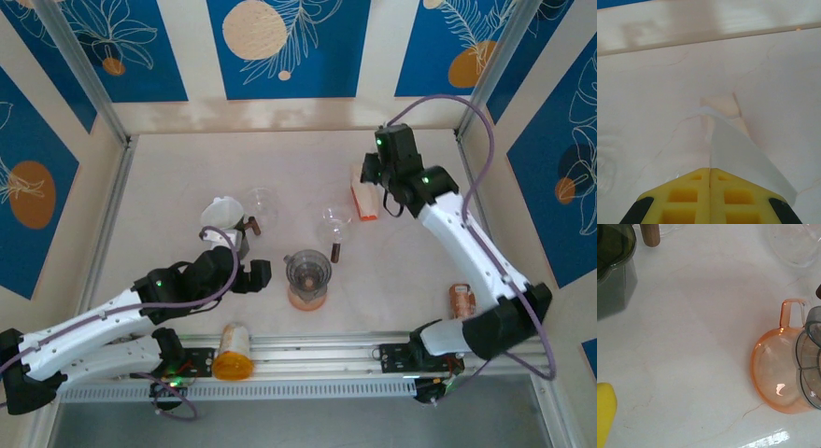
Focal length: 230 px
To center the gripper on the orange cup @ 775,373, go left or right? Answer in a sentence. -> For the orange cup @ 775,373, it's right.
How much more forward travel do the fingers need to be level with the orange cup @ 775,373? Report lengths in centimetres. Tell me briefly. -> About 15.4 centimetres, forward only.
